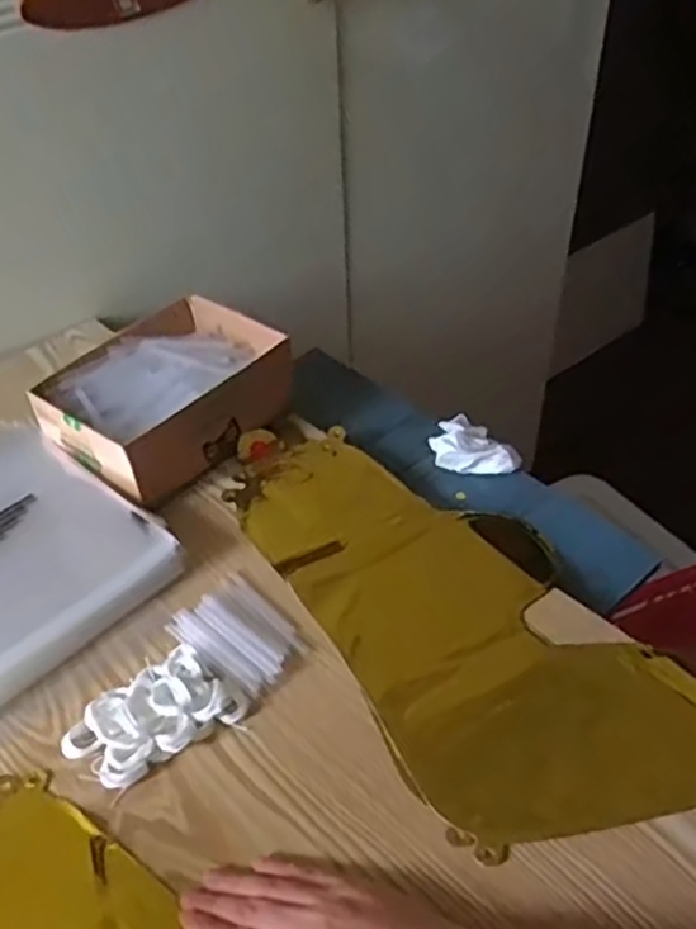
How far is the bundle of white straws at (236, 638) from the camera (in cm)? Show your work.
Edges: (183, 609), (272, 687)
Real size ≈ 8.0 cm
Apparent size = √((272 - 183)² + (687 - 609)²) = 118 px
Focal length ≈ 840 px
Depth = focal length × real size / apparent size = 840 × 8.0 / 118 = 56.9 cm
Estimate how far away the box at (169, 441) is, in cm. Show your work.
Edges: (76, 460), (273, 329)
Real size ≈ 19.8 cm
Apparent size = √((273 - 76)² + (460 - 329)²) = 237 px
Depth = focal length × real size / apparent size = 840 × 19.8 / 237 = 70.2 cm
